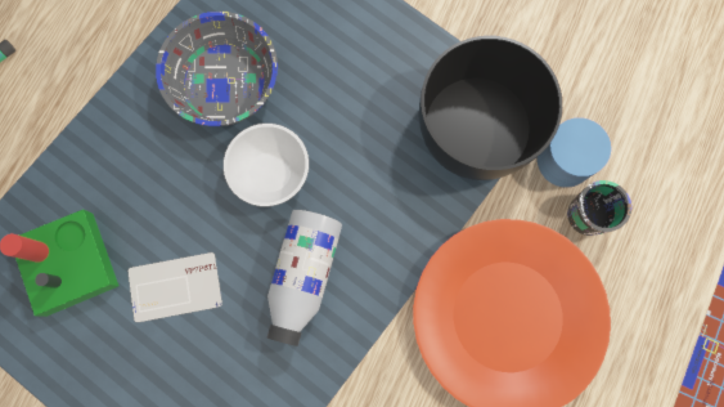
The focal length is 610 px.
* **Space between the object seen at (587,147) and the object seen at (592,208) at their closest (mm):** 7
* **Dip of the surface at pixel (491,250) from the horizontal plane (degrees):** 23
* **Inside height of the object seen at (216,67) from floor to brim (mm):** 36
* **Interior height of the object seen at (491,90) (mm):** 68
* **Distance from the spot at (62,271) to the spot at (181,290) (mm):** 112
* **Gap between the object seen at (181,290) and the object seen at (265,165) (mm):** 64
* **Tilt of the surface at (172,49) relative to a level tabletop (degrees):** 70
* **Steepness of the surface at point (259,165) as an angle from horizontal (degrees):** 1
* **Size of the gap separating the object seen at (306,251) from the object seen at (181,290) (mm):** 52
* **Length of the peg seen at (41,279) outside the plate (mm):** 25
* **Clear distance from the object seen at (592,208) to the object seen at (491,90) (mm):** 53
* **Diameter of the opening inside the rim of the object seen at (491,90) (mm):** 124
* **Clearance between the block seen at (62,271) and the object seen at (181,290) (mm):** 11
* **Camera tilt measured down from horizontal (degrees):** 78
